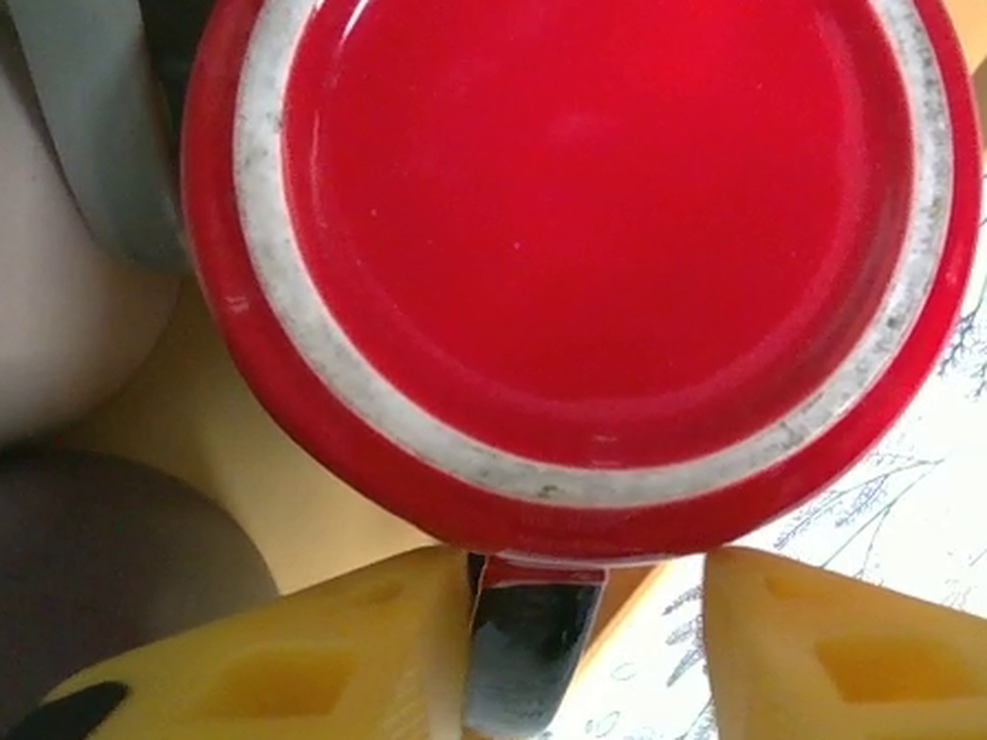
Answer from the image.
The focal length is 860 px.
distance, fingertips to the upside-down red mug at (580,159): 4.6 cm.
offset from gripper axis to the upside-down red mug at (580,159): Left 0.1 cm, up 4.5 cm.
